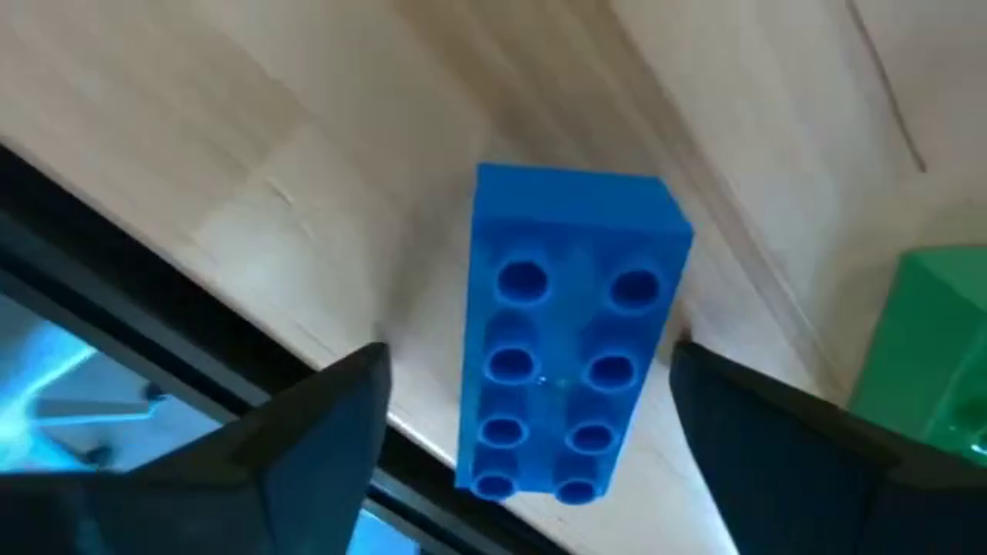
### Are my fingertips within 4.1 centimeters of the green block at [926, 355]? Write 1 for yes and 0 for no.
0

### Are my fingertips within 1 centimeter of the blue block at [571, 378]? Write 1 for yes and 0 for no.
0

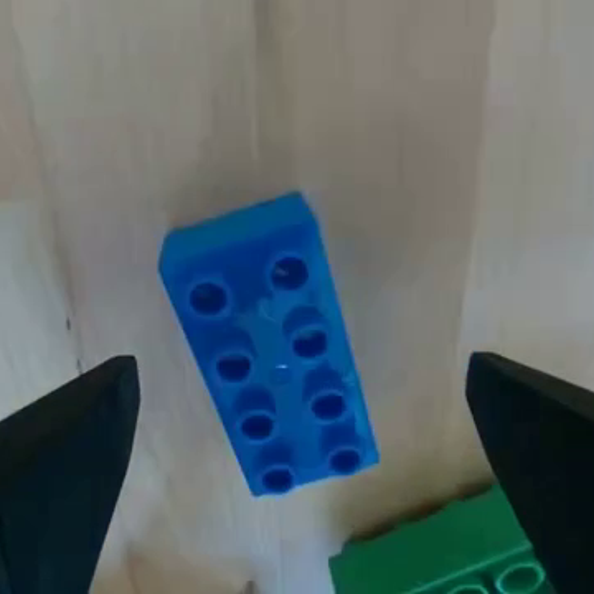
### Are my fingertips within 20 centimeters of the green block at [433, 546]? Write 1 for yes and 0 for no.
1

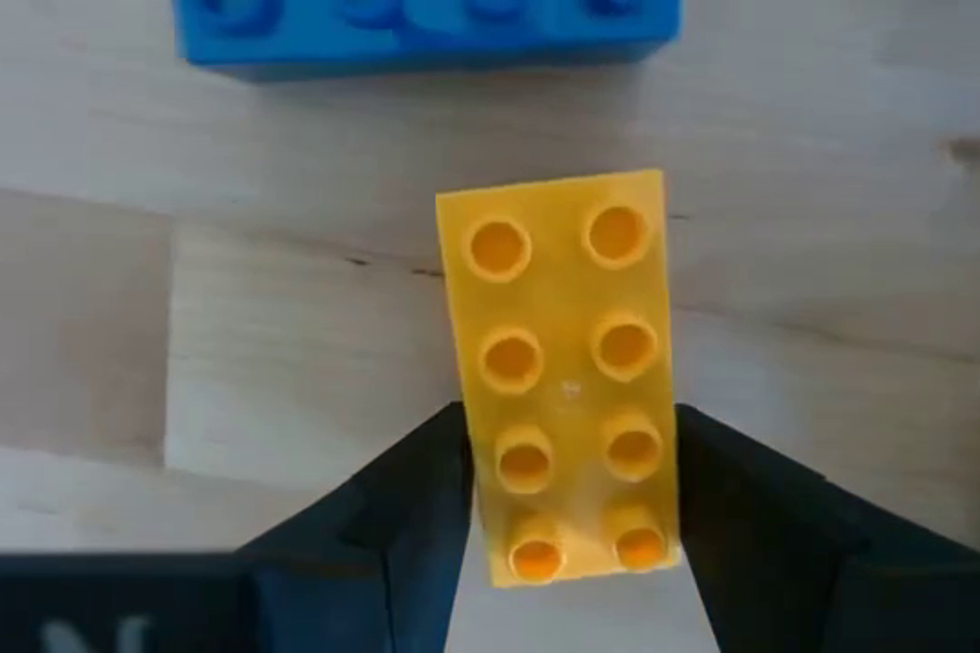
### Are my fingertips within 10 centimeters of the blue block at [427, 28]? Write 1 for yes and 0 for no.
1

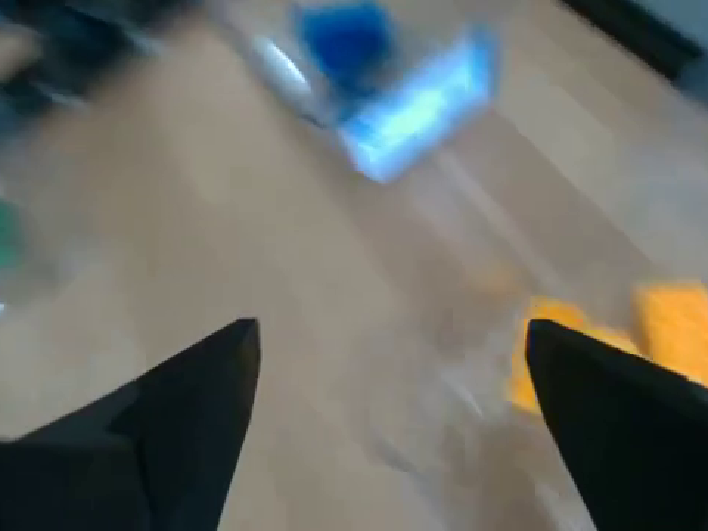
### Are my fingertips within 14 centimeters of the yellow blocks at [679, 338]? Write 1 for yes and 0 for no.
0

